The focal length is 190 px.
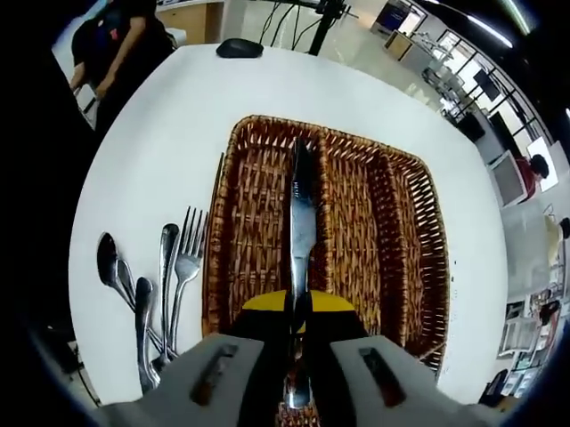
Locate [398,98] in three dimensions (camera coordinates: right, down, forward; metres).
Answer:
(0.275, -0.290, 0.380)

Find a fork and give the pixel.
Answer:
(184,267)

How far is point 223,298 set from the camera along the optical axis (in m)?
0.130

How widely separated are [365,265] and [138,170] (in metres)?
0.289

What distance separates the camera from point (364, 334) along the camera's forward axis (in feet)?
0.209

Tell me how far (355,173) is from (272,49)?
368mm

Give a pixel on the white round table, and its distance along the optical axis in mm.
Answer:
(151, 134), 184 mm

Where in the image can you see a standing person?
[125,44]

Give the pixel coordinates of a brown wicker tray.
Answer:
(216,267)

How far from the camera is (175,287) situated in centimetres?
14.0

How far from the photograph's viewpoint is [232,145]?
148mm

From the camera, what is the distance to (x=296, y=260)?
4.54 inches

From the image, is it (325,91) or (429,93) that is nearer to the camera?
(325,91)

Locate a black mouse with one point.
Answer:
(238, 47)

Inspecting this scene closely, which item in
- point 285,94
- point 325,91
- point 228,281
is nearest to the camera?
point 228,281

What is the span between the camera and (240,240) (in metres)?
0.170

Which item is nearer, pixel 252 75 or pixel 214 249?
pixel 214 249

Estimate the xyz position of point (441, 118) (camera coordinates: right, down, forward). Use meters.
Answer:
(0.513, -0.312, 0.452)

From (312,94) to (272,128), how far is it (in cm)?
16.4

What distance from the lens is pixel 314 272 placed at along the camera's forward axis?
159 mm

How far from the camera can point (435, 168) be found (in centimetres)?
32.2

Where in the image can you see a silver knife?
[301, 222]

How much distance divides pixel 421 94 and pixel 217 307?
14.015 ft
